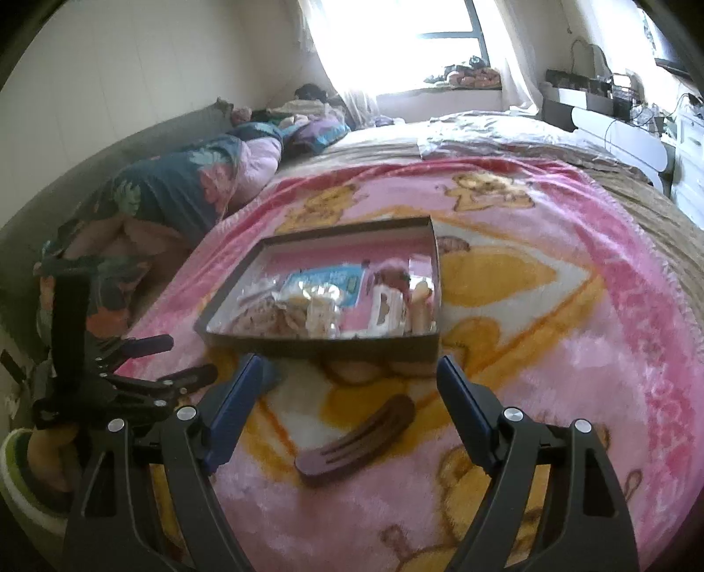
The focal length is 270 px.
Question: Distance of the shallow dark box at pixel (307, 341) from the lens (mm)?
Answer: ~255 millimetres

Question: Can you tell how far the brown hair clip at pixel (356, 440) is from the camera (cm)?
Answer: ~19.4 centimetres

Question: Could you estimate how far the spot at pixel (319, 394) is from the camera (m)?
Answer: ~0.244 metres

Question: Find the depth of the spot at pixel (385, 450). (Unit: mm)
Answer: ~184 millimetres

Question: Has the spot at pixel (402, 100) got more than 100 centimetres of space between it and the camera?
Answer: Yep

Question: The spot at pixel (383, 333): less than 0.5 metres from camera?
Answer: Yep

